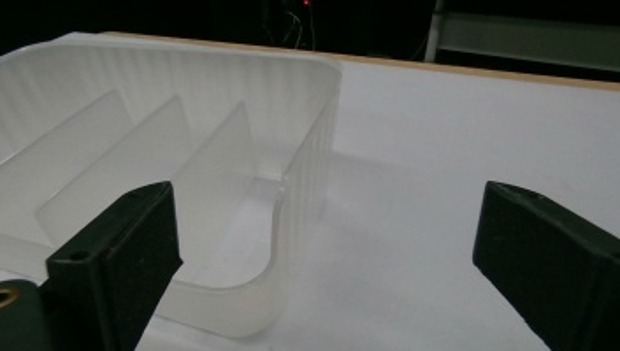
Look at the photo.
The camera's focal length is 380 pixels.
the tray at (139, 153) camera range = 22.7 centimetres.
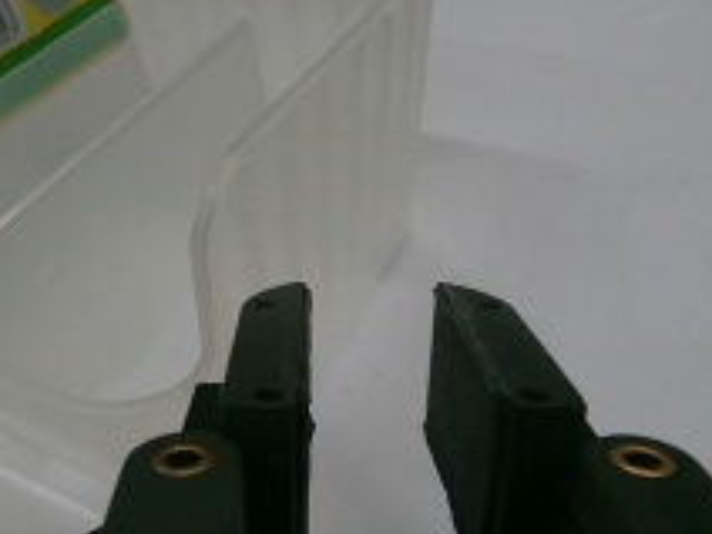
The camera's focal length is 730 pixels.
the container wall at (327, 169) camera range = 15.9 centimetres.
